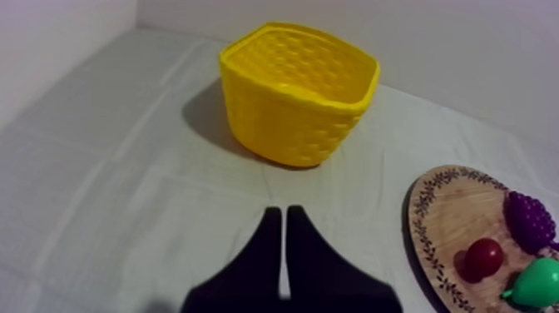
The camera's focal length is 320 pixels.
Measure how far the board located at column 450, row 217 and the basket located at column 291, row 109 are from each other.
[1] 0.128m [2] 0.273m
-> 2
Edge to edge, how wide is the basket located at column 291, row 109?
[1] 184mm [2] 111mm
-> 1
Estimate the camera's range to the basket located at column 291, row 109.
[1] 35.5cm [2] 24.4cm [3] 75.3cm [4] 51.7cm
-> 1
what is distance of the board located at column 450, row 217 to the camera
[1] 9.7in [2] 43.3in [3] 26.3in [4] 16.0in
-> 4
